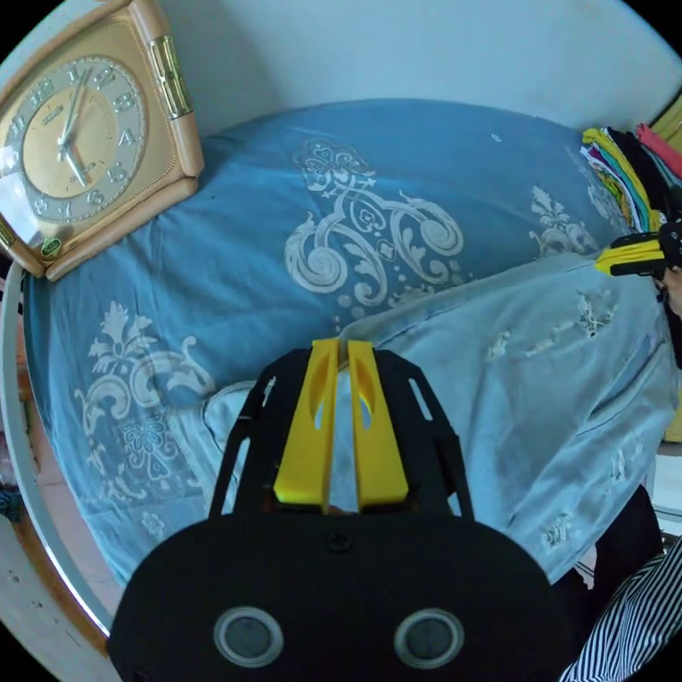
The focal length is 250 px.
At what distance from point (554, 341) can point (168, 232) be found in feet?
2.31

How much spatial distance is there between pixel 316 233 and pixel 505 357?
34.9 centimetres

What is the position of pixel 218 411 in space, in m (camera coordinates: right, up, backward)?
(-0.153, -0.087, -0.284)

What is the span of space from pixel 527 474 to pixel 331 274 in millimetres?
437

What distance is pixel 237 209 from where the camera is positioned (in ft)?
1.18

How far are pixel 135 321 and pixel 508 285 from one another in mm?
613

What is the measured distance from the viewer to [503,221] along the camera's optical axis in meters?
0.39

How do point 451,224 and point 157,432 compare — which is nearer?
point 157,432

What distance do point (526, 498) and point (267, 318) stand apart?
0.50 metres

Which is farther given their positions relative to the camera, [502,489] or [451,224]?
[451,224]

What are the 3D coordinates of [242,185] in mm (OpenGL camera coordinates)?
(-168, 270, -367)

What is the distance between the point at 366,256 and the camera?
1.178ft

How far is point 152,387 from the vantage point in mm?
304

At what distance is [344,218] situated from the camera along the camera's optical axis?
14.46 inches

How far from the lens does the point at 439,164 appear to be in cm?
40.3

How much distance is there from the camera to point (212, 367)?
12.45 inches

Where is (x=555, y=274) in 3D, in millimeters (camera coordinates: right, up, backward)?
(429, 138, -381)

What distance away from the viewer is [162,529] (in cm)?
25.9

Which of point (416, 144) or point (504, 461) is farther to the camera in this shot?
point (416, 144)

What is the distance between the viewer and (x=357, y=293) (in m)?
0.35

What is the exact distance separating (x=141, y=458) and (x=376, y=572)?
41.6 cm
